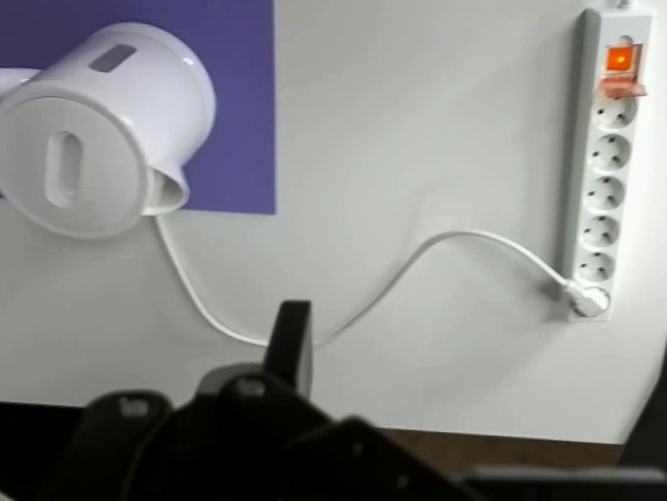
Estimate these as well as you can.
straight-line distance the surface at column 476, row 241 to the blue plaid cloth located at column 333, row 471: blue plaid cloth not found
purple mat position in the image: column 231, row 63
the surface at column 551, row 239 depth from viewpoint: 698 mm
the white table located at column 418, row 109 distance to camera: 634 mm
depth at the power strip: 620 mm
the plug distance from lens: 676 mm
